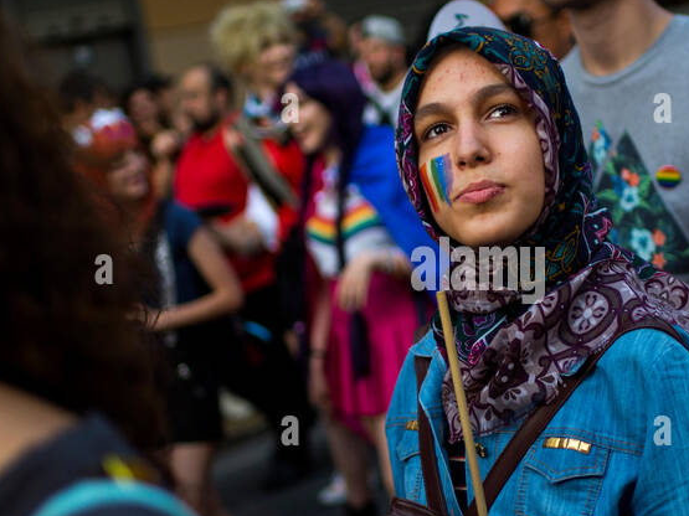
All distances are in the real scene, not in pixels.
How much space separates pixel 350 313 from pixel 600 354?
11.0 ft

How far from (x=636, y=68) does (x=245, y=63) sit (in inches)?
172

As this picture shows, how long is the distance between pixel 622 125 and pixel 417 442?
1.09 m

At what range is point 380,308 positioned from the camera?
530cm

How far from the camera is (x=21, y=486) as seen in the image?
1.08 metres

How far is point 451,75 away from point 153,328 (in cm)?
67

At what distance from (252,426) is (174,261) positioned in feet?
13.3

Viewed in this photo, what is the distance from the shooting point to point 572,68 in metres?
3.17

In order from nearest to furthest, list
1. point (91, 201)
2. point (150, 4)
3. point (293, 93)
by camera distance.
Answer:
point (91, 201) < point (293, 93) < point (150, 4)

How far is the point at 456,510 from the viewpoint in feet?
6.53

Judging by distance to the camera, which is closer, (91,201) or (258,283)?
(91,201)

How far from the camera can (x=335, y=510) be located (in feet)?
22.7

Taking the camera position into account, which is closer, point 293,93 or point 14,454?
point 14,454

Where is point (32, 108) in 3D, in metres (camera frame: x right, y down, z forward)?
(-0.28, -0.14, 1.32)

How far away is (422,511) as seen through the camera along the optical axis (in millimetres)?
1950

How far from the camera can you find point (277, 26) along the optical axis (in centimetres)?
708

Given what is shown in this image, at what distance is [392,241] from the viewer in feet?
17.3

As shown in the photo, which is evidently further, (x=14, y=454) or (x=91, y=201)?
(x=91, y=201)

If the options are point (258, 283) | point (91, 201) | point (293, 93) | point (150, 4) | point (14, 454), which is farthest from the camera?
point (150, 4)

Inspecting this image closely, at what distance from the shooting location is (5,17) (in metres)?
1.38

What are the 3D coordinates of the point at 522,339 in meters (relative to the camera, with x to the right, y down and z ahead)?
(0.25, 0.11, 1.94)

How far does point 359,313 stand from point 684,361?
3449 millimetres

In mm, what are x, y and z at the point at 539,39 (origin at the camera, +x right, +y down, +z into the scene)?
(697, -783, 4998)
